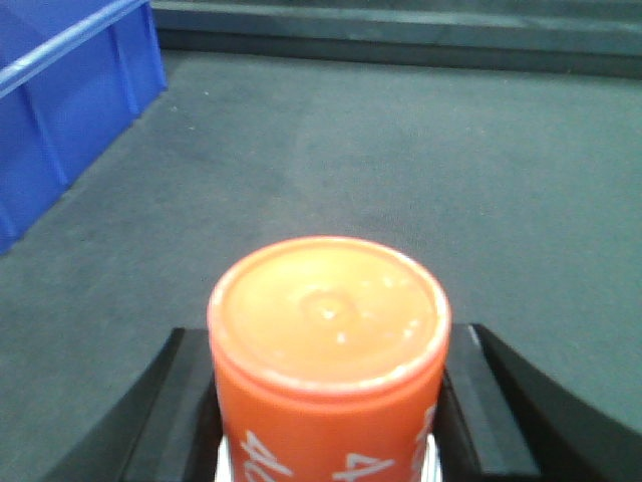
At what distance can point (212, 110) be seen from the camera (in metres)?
0.818

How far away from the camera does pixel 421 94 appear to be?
2.753ft

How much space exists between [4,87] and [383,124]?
0.497 metres

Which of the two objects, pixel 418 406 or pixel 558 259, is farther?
pixel 558 259

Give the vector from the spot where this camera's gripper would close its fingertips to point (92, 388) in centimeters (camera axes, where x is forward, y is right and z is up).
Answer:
(31.6, -19.9, -11.3)

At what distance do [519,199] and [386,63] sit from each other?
0.433 m

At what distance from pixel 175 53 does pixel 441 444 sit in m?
1.037

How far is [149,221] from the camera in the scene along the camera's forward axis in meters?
0.608

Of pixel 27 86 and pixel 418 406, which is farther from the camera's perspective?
pixel 27 86

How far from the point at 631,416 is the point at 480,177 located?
0.338m

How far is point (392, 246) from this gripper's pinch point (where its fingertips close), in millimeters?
452

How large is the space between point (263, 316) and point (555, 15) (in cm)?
102.0

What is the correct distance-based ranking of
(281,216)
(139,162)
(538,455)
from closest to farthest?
1. (538,455)
2. (281,216)
3. (139,162)

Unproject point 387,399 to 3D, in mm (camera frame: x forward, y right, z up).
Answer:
(76, 10, -27)

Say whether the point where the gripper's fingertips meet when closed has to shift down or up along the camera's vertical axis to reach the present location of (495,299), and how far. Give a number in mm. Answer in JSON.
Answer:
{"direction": "down", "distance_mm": 46}

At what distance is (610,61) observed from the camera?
852mm

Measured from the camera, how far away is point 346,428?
0.076 metres

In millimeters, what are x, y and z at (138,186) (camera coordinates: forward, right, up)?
(664, -243, 51)

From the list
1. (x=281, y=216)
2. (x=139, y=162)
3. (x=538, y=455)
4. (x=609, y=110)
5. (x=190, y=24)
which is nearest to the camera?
(x=538, y=455)

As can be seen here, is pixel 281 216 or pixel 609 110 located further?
pixel 609 110

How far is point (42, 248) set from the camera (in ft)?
1.883

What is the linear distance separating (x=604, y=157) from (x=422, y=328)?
0.707 metres

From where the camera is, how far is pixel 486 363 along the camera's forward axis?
0.097 meters

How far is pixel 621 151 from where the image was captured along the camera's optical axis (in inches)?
27.25

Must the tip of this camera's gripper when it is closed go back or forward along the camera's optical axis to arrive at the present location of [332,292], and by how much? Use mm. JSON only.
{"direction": "back", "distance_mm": 25}

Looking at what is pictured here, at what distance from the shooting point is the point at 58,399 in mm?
429

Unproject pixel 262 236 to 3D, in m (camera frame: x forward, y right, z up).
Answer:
(0.584, -0.069, -0.014)
